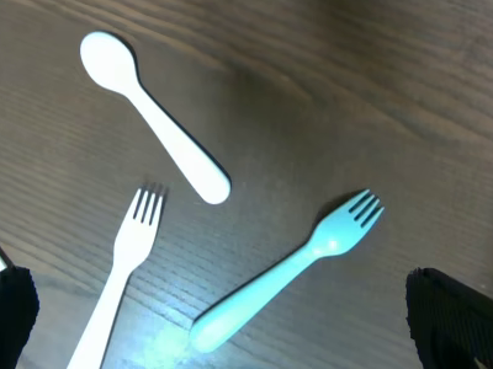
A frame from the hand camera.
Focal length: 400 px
Along the camera's viewing axis, the spoon @ [107, 57] is 0.296 m out.
Taken left-right from the claw, the spoon @ [107, 57] is located 0.080 m to the left.
